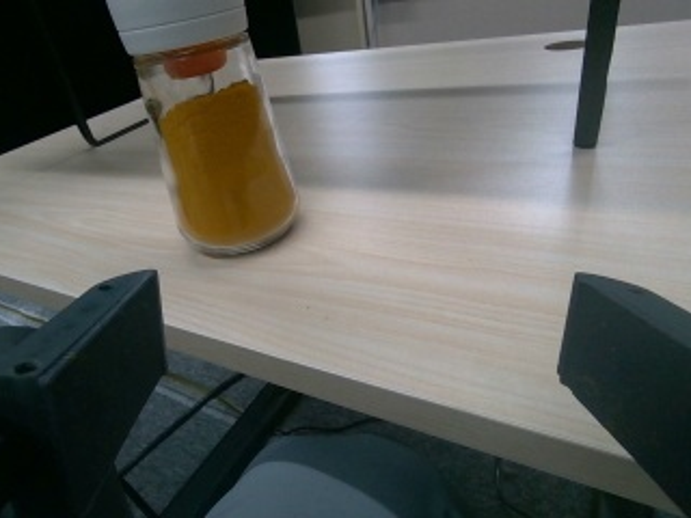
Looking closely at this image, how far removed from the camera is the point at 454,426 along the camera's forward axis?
0.173 m

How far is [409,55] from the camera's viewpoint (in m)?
0.704

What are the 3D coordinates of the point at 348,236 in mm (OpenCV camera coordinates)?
(1, -13, 279)

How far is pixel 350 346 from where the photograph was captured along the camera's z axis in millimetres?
201

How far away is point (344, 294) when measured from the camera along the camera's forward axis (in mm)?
232

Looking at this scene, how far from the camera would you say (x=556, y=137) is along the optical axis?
1.180ft

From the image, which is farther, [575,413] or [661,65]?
[661,65]

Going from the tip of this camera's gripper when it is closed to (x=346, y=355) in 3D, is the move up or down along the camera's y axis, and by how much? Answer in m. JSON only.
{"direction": "down", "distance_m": 0.032}

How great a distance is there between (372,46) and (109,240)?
5.889ft

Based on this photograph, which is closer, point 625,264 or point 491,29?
point 625,264

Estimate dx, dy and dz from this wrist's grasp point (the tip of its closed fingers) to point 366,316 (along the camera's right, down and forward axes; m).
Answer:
(0.007, 0.018, 0.104)

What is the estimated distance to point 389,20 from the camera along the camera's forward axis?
70.63 inches

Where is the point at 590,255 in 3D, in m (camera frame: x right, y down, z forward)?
(0.118, -0.002, 0.232)

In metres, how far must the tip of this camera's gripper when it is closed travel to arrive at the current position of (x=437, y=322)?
0.103

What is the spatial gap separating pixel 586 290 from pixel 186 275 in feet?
0.735

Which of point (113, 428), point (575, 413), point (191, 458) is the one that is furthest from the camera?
point (191, 458)

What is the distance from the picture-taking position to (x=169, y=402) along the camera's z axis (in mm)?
1113

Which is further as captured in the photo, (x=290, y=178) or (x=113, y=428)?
(x=290, y=178)

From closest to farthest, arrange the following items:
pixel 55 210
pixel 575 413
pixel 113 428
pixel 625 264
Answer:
1. pixel 113 428
2. pixel 575 413
3. pixel 625 264
4. pixel 55 210

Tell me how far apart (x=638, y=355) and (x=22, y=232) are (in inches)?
16.95

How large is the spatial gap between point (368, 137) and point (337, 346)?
267 millimetres

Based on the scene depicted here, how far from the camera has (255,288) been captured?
0.248 m

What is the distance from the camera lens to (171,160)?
0.821 ft

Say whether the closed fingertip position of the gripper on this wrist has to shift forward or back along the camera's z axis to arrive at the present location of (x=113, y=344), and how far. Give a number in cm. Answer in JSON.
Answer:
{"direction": "back", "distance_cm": 4.0}

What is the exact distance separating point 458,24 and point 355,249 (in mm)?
1664

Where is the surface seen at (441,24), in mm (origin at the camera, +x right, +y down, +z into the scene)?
(341, -839, 1696)

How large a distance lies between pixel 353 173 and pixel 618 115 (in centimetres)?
21.3
